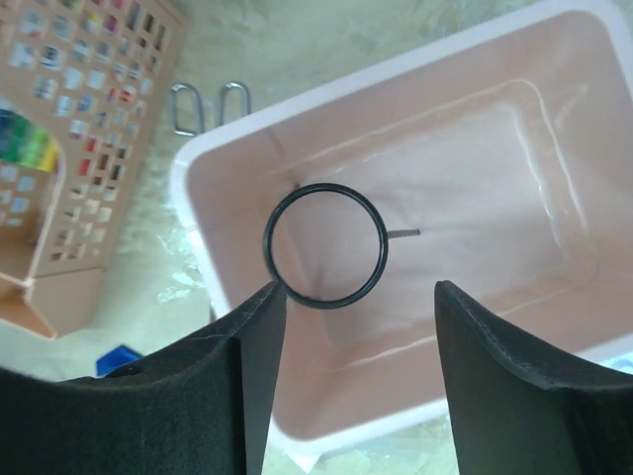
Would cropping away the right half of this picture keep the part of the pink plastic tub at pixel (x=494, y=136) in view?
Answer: No.
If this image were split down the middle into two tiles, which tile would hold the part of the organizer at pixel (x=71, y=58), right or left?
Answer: Left.
